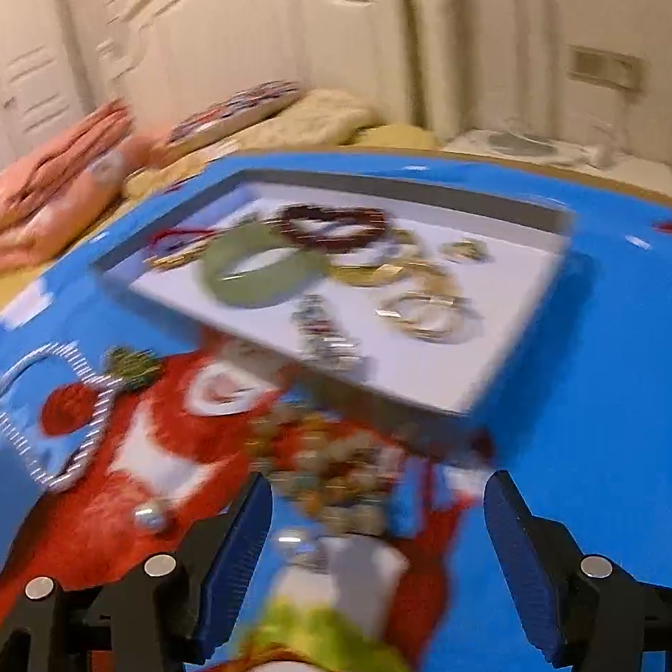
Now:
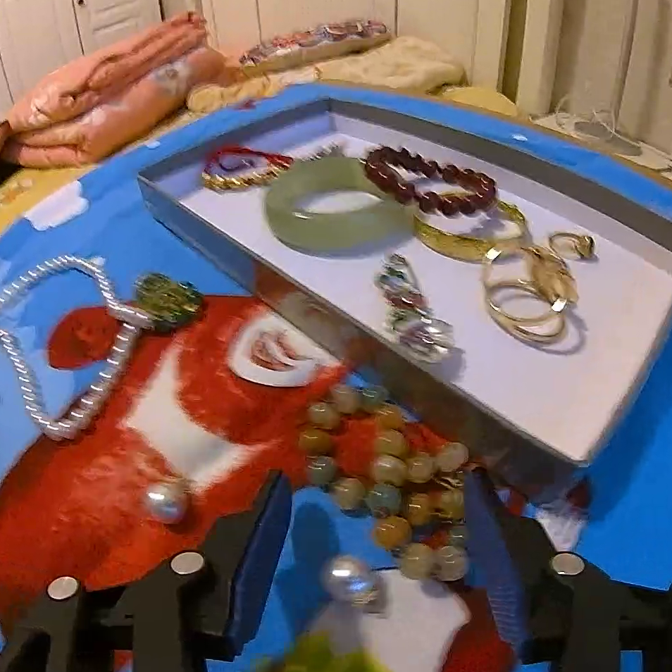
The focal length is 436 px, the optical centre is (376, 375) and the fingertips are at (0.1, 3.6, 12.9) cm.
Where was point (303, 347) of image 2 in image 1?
[245, 381]
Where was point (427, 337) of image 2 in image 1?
[334, 352]
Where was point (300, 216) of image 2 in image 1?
[229, 278]
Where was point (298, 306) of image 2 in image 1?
[237, 351]
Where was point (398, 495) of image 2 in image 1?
[319, 476]
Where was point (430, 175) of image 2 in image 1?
[333, 220]
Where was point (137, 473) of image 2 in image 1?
[126, 501]
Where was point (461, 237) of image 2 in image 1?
[363, 267]
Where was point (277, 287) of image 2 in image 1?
[218, 339]
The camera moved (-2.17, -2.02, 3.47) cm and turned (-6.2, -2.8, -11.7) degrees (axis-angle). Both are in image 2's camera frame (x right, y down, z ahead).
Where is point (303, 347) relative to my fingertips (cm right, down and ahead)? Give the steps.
In image 1: (245, 381)
Lens distortion: small
Without the rotation = (245, 381) rotated by (6.2, 2.8, 11.7) degrees = (273, 310)
Disparity in y = 310 - 347 = -37 px
Pixels from centre = 310 - 375 = -65 px
Depth = (focal length * move down - pixels from centre * move ahead) / disparity = (436 * (-2.02) - (-65) * 3.47) / (-37) = (-880.72 - (-225.55)) / (-37) = -655.17 / (-37) = 17.7 cm
Right of the camera = (x - centre x) * depth / focal length = (303 - 376) * 17.7 / 436 = -3.0 cm
Down from the camera = (y - centre y) * depth / focal length = (347 - 375) * 17.7 / 436 = -1.1 cm
Offset = (right, down, depth) - fingertips = (-3.0, -1.1, 17.7) - (0.1, 3.6, 12.9) = (-3.1, -4.7, 4.8) cm
If I closed now, would that point be between the fingertips? no
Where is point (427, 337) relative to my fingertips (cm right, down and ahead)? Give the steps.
In image 1: (334, 352)
Lens distortion: small
Without the rotation = (334, 352) rotated by (6.2, 2.8, 11.7) degrees = (365, 299)
Disparity in x = 365 - 427 = -62 px
Pixels from centre = 365 - 376 = -11 px
Depth = (focal length * move right - pixels from centre * move ahead) / disparity = (436 * (-2.17) - (-11) * 3.47) / (-62) = (-946.12 - (-38.17)) / (-62) = -907.95 / (-62) = 14.6 cm
Right of the camera = (x - centre x) * depth / focal length = (427 - 376) * 14.6 / 436 = 1.7 cm
Down from the camera = (y - centre y) * depth / focal length = (337 - 375) * 14.6 / 436 = -1.3 cm
Offset = (right, down, depth) - fingertips = (1.7, -1.3, 14.6) - (0.1, 3.6, 12.9) = (1.6, -4.9, 1.7) cm
If I closed now, would that point be between the fingertips? no
